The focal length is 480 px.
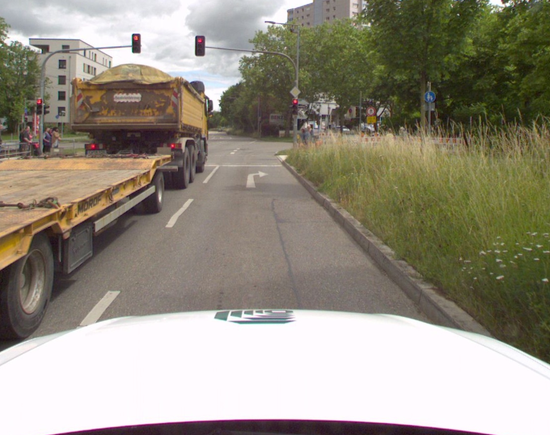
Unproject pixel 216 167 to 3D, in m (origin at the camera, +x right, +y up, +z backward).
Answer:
(-2.37, 2.00, -19.18)

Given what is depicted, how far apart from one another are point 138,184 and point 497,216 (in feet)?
15.5

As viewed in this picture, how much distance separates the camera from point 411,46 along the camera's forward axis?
11321 mm

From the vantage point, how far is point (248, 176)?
15.6 m

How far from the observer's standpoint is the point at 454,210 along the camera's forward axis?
16.8 feet

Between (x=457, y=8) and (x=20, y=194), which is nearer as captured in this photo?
(x=20, y=194)

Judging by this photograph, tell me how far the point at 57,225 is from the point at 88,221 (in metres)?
0.93

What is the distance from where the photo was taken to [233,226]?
7.74 meters

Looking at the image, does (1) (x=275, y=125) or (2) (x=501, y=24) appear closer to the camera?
(2) (x=501, y=24)

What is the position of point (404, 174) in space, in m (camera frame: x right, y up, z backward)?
(2.00, 0.68, -7.62)

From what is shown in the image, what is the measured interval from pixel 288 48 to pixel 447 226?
54.6 metres

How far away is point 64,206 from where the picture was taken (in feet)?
13.2

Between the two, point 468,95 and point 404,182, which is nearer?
point 404,182

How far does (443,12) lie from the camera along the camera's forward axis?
10645 millimetres

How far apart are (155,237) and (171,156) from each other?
3150mm

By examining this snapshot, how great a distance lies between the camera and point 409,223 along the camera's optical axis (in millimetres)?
5869

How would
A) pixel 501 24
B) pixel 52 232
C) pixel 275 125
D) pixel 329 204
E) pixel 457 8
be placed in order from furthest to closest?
pixel 275 125, pixel 501 24, pixel 457 8, pixel 329 204, pixel 52 232

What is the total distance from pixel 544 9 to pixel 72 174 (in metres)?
19.7

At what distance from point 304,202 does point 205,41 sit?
1631 centimetres

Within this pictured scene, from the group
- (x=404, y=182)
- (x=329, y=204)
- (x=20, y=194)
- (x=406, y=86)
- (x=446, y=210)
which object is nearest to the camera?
(x=20, y=194)

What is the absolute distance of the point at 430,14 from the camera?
1101 cm

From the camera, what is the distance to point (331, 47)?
180 ft

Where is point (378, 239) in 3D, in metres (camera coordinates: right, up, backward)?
(1.24, -0.24, -6.09)
